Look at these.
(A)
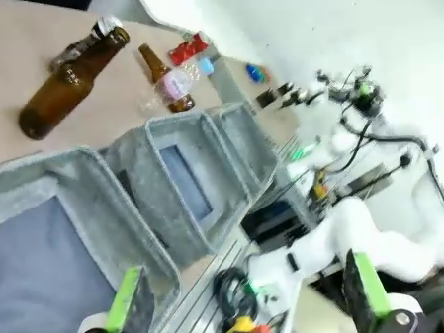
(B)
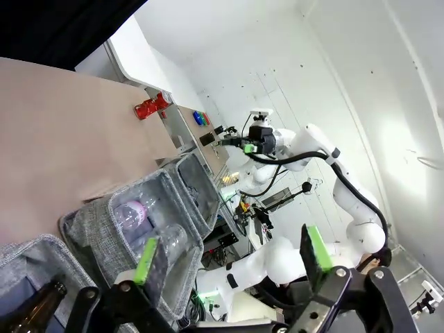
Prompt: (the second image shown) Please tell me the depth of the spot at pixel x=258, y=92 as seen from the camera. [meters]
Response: roughly 3.33 meters

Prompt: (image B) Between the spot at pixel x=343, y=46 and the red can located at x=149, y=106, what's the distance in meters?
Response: roughly 2.68 meters

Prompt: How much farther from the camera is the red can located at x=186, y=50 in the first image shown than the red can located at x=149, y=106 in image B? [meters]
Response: 0.17 meters

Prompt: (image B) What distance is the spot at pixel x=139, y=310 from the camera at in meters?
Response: roughly 0.09 meters

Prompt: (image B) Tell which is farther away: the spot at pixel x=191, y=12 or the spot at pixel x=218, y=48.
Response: the spot at pixel x=218, y=48

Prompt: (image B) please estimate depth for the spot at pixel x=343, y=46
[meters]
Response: roughly 2.48 meters

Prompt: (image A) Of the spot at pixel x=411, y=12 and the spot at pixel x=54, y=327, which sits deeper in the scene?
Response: the spot at pixel x=411, y=12

